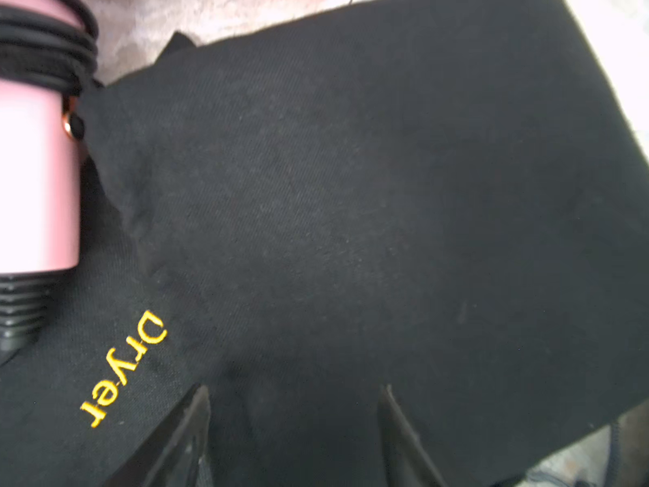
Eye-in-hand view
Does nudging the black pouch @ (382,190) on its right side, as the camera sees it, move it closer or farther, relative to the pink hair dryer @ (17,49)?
closer
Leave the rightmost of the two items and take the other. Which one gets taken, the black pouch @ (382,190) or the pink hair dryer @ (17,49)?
the pink hair dryer
